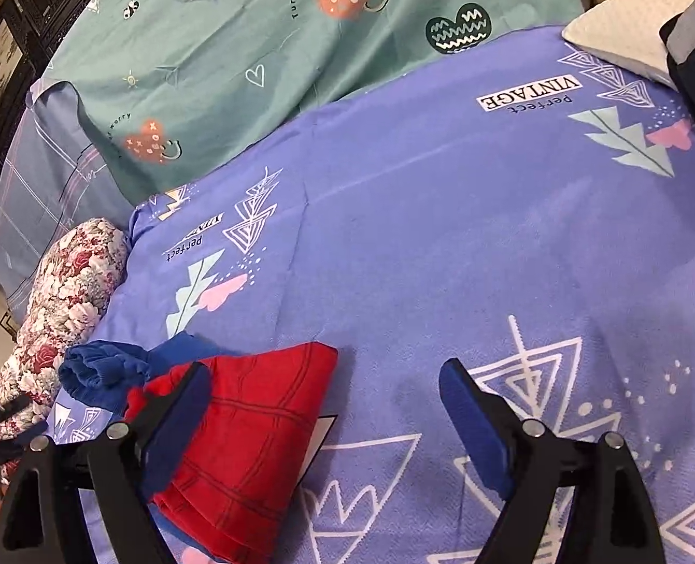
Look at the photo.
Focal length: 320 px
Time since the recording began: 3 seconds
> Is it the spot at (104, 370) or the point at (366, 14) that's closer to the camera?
the spot at (104, 370)
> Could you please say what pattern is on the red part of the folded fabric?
Dark grid-like lines
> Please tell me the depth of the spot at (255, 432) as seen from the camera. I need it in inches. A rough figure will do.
7in
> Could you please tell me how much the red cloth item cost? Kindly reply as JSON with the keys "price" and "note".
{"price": null, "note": "The price can't be told from the photo."}
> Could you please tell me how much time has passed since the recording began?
3 seconds
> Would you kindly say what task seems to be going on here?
Folding or handling clothing on a bed
